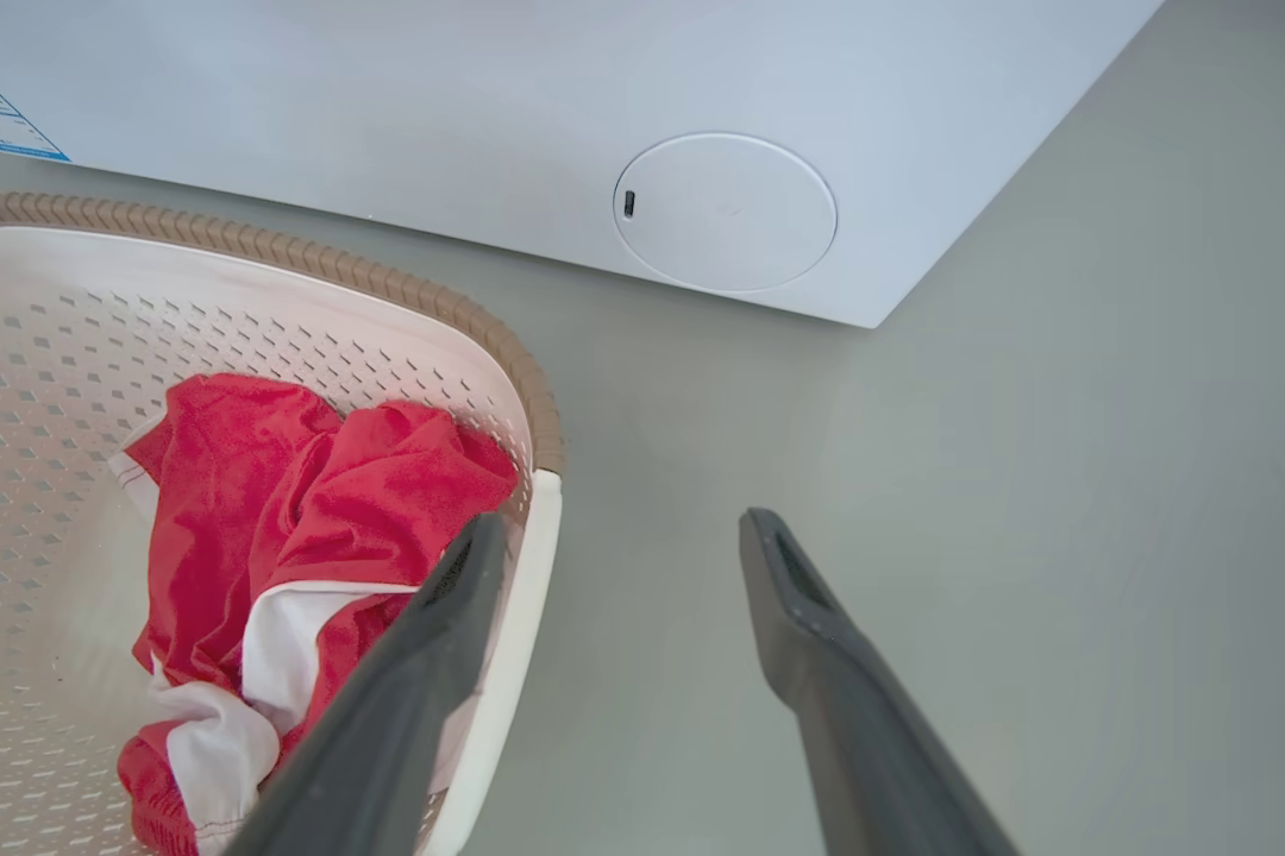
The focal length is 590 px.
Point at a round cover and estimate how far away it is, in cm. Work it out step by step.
Location: (725, 212)
Edge pixels: (618, 203), (836, 224)
Apparent size = √((836 - 618)² + (224 - 203)²) = 219 px
Physical size ≈ 10.6 cm
Distance from the camera = focal length · physical size / apparent size = 590 · 10.6 / 219 = 28.6 cm
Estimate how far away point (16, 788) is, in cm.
21.1
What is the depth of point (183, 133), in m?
0.322
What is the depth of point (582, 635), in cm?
30.4
